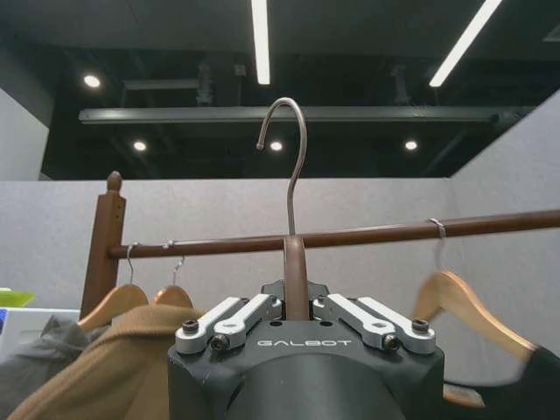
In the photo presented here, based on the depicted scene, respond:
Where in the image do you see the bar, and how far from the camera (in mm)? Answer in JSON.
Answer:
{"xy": [367, 234], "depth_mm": 528}

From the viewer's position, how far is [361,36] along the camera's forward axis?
3.493 metres

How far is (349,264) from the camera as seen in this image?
7.110 feet

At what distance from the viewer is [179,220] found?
2.293 metres

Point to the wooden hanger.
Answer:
(296, 262)

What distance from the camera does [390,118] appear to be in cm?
389.6

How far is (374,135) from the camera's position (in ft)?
14.058

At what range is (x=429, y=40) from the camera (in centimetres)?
352.6

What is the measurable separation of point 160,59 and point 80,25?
1.085 meters

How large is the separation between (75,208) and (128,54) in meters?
2.433

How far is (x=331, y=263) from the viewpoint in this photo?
2173 millimetres

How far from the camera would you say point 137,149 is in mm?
4821

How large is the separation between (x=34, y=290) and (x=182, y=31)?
2.691 metres

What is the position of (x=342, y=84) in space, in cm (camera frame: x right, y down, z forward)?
(89.4, -171.9, 459.7)

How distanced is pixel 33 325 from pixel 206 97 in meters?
3.271

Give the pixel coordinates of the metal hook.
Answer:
(303, 140)

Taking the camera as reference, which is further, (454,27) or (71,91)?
(71,91)

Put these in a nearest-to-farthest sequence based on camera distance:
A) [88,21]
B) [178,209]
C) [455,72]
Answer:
[178,209]
[88,21]
[455,72]

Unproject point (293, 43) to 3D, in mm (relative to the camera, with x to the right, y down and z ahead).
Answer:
(184, -1782, 3597)

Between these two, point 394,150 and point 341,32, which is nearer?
point 341,32
